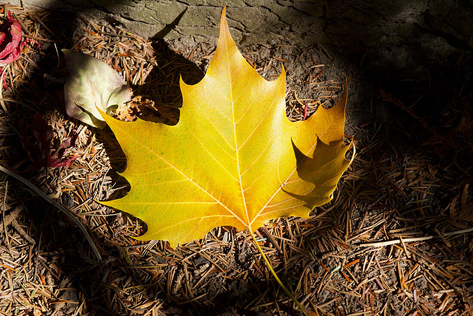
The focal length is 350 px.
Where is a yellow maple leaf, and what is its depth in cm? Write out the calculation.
Pixel: (228, 155)
Edge pixels: (102, 202), (342, 125)
Apparent size = √((342 − 102)² + (202 − 125)²) = 252 px
Real size ≈ 15.5 cm
Distance = focal length × real size ÷ apparent size = 350 × 15.5 ÷ 252 = 21.5 cm
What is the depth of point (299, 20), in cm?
27.3
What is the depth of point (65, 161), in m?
0.252
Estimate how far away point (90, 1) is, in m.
0.282
